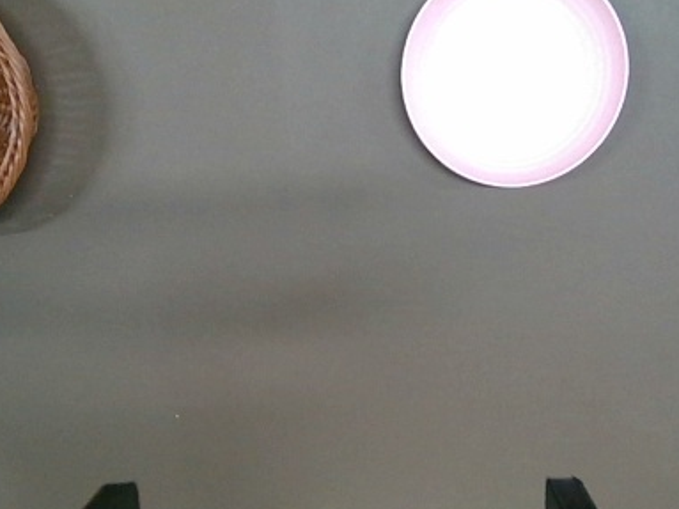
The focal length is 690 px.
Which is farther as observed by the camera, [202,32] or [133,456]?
[133,456]

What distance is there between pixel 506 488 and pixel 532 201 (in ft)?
0.996

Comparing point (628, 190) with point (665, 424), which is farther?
point (665, 424)

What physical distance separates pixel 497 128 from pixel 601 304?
0.200 metres

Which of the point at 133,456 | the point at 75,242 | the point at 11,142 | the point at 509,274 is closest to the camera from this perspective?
the point at 11,142

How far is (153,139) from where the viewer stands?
2.156 feet

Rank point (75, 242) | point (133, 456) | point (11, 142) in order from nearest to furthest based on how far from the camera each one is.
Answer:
point (11, 142)
point (75, 242)
point (133, 456)

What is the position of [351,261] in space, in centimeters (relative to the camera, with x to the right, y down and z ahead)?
(1.3, 0.7, 66.5)

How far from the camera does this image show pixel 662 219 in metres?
0.620

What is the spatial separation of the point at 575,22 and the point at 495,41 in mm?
71

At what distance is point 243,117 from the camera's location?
0.642m

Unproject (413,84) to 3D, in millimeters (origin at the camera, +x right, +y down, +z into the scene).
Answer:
(67, -151, 604)

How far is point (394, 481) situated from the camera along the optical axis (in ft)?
2.359

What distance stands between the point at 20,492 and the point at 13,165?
0.379 meters

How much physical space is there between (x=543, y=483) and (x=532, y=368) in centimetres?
13.0

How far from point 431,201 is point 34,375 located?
0.448m

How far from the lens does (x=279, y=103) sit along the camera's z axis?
63.5cm

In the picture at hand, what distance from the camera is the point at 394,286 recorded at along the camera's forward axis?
66.6 centimetres

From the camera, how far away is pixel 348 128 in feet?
2.078

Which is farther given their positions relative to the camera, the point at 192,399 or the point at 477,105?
the point at 192,399

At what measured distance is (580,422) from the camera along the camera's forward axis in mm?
679

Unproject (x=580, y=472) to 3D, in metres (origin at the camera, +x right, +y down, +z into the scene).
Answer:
(0.249, 0.225, 0.693)

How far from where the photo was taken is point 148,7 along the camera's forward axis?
24.70 inches
